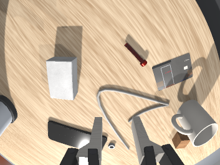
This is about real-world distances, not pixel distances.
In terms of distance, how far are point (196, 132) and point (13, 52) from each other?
0.405 m

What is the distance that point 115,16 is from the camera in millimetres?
179

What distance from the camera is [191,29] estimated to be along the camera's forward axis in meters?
0.179

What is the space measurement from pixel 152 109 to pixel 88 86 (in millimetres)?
142

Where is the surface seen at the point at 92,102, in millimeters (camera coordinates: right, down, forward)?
(-37, 41, 244)

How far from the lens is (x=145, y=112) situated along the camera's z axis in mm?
246

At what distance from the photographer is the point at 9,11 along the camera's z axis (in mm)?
162

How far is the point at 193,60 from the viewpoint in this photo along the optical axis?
20.3cm

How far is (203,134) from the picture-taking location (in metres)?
0.201

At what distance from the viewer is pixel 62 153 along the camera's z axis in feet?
1.077

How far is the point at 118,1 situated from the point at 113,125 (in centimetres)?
25.3

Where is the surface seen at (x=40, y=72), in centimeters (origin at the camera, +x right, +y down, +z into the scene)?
(-14.0, -2.3, 21.8)

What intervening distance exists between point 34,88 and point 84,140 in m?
0.178

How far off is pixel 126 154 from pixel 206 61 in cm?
32.7

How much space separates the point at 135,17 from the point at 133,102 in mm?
163

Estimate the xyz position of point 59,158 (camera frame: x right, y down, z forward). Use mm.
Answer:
(-180, 269, 344)

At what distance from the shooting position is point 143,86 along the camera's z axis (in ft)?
0.749

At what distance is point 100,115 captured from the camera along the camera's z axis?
0.257m
